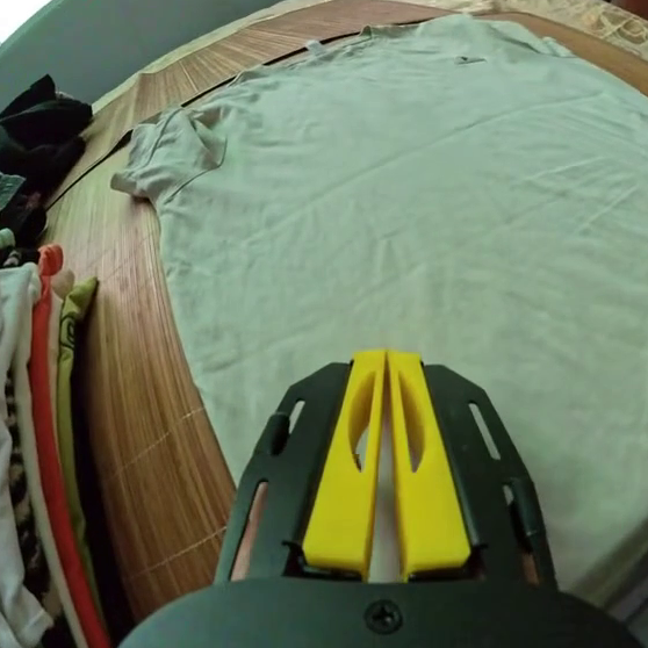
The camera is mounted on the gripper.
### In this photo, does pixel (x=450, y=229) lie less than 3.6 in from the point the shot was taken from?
no

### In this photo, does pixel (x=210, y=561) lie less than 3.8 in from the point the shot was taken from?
no

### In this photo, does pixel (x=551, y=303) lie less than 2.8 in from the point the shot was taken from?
no

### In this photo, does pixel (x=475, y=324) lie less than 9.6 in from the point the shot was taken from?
yes

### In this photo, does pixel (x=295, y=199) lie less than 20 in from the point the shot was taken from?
yes

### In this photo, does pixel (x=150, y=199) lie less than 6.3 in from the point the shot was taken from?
no

